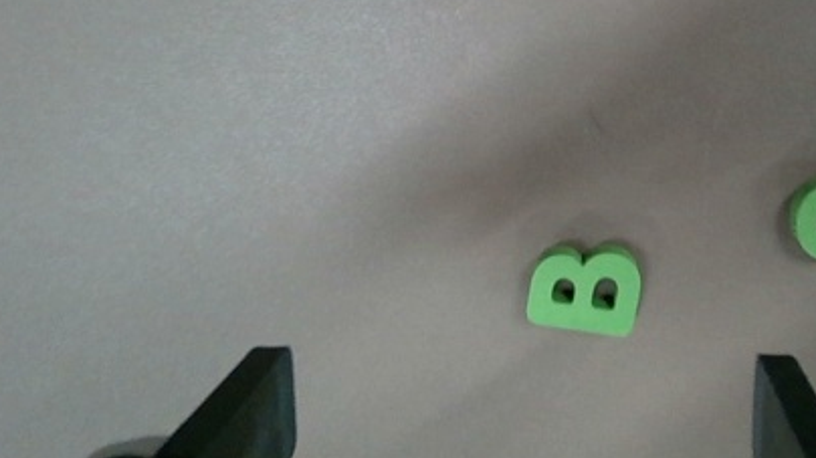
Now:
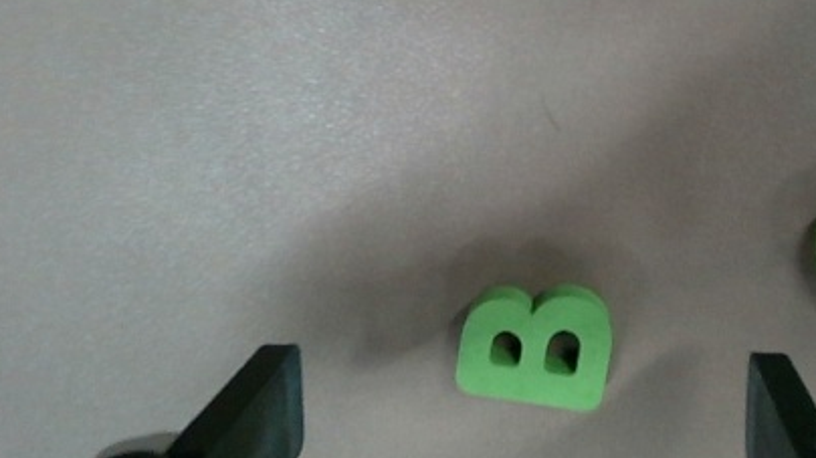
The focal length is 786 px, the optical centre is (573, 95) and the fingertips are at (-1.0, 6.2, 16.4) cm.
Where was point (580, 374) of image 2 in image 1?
[617, 309]
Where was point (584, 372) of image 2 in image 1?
[620, 308]
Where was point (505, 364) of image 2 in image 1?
[562, 302]
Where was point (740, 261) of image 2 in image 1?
[734, 226]
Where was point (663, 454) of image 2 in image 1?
[678, 371]
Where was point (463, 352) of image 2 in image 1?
[532, 293]
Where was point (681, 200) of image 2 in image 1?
[691, 180]
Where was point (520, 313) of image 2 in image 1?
[573, 265]
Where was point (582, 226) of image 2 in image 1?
[618, 201]
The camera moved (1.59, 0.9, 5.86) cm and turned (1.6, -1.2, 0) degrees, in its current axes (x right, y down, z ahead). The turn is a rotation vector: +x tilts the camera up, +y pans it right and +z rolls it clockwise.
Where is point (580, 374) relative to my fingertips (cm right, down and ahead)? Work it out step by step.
Same point in image 1: (617, 309)
Lens distortion: small
Without the rotation = (617, 309) rotated by (-1.6, 1.2, 0) degrees = (634, 333)
Parallax in x = 634 - 580 = 54 px
Pixels from centre = 634 - 573 = 61 px
Depth = (focal length · move right - pixels from centre · move ahead) / parallax = (786 · 1.59 - 61 · 5.86) / 54 = (1249.74 - 357.46) / 54 = 892.28 / 54 = 16.5 cm
Right of the camera = (x - centre x) · depth / focal length = (580 - 573) · 16.5 / 786 = 0.1 cm
Down from the camera = (y - centre y) · depth / focal length = (374 - 95) · 16.5 / 786 = 5.9 cm
Offset = (right, down, depth) - fingertips = (0.1, 5.9, 16.5) - (-1.0, 6.2, 16.4) = (1.1, -0.3, 0.1) cm
Between the fingers? yes
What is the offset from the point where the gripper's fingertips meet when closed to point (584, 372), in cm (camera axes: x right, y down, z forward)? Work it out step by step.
Same point in image 1: (620, 308)
Lens distortion: small
Without the rotation = (620, 308) rotated by (-1.6, 1.2, 0) degrees = (637, 332)
Parallax in x = 637 - 584 = 53 px
Pixels from centre = 637 - 573 = 64 px
Depth = (focal length · move right - pixels from centre · move ahead) / parallax = (786 · 1.59 - 64 · 5.86) / 53 = (1249.74 - 375.04) / 53 = 874.7 / 53 = 16.5 cm
Right of the camera = (x - centre x) · depth / focal length = (584 - 573) · 16.5 / 786 = 0.2 cm
Down from the camera = (y - centre y) · depth / focal length = (372 - 95) · 16.5 / 786 = 5.8 cm
Offset = (right, down, depth) - fingertips = (0.2, 5.8, 16.5) - (-1.0, 6.2, 16.4) = (1.2, -0.4, 0.1) cm
Between the fingers? yes
